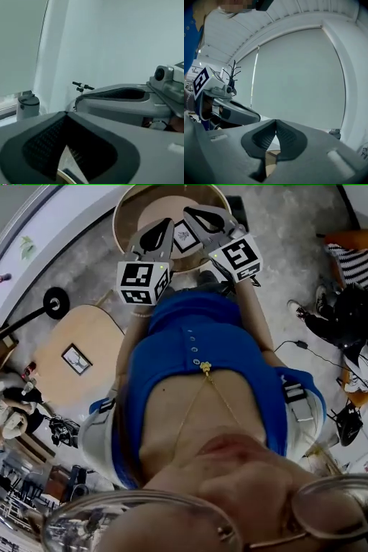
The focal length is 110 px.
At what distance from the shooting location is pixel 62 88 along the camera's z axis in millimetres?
1185

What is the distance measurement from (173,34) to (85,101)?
6.872ft

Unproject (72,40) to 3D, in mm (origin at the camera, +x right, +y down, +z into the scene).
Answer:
(-188, -513, 1055)

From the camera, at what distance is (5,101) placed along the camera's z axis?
43.05 inches

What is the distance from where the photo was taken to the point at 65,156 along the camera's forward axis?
135.6 cm

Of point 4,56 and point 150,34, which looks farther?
point 150,34

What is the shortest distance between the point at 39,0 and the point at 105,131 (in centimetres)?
111.7

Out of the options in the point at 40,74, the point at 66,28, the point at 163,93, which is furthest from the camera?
the point at 40,74

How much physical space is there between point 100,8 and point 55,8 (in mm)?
1058

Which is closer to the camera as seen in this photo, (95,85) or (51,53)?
(51,53)

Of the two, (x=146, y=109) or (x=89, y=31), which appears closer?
(x=146, y=109)

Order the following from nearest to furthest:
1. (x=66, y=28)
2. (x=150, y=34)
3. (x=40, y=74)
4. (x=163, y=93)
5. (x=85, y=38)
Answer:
(x=163, y=93), (x=66, y=28), (x=40, y=74), (x=85, y=38), (x=150, y=34)

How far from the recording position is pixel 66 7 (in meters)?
0.805

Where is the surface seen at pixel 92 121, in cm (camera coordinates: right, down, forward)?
(0.0, 2.4, 9.8)

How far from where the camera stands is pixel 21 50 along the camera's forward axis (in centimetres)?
76.4

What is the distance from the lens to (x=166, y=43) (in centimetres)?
161.8

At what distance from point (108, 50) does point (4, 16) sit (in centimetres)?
160.9

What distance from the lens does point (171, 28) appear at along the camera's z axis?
152.8 centimetres

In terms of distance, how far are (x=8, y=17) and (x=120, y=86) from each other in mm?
856

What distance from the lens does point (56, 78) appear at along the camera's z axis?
1.021 meters

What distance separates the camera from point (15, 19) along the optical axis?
600 mm

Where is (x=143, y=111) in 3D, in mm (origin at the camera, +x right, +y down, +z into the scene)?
(57, 22, 131)

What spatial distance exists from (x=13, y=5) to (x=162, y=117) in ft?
3.151
